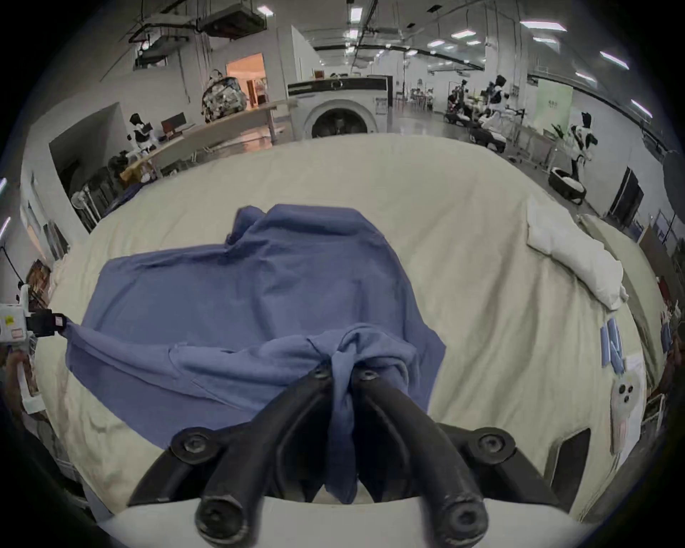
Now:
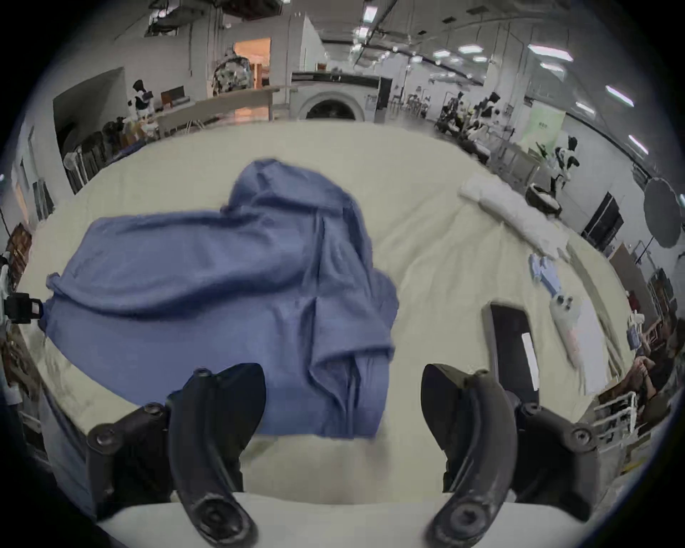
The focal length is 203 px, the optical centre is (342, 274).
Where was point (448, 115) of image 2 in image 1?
[456, 105]
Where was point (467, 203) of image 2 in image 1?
[540, 257]
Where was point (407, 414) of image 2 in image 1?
out of view
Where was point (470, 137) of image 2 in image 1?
[484, 125]
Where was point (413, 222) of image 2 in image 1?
[491, 340]
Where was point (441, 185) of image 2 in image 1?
[506, 235]
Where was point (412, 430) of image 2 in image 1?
out of view
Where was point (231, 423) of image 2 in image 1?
on the gripper
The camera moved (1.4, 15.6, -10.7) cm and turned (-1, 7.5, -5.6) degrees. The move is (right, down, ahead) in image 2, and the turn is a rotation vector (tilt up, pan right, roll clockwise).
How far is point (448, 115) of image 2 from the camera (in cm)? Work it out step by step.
In image 1: (456, 105)
Lens distortion: too large to triangulate
Depth ~ 443.8 cm
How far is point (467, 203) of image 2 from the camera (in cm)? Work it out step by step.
In image 1: (540, 257)
Lens distortion: too large to triangulate
Depth ~ 36.5 cm
